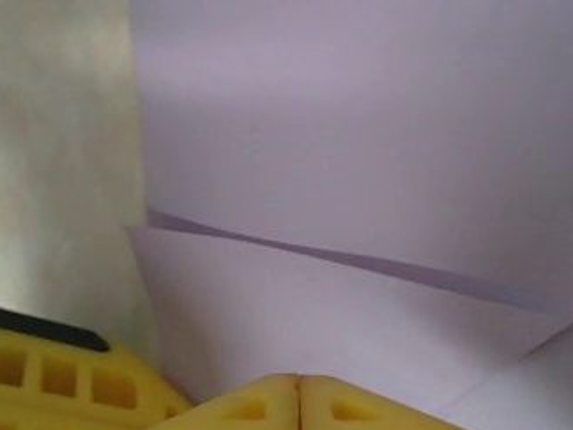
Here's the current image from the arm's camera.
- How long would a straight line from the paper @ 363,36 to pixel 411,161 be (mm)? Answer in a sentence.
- My estimate is 21 mm.
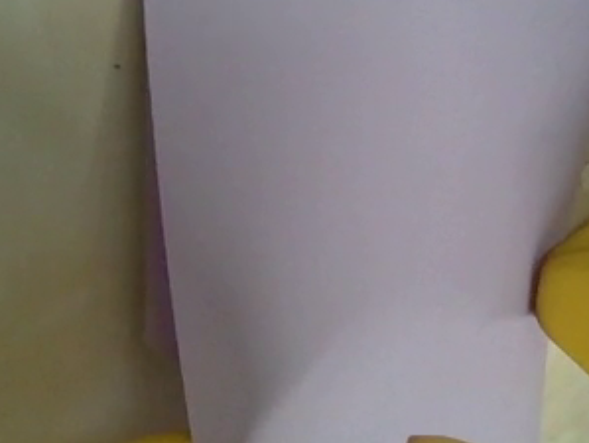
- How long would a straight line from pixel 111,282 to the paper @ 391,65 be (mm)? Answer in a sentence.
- My estimate is 50 mm.
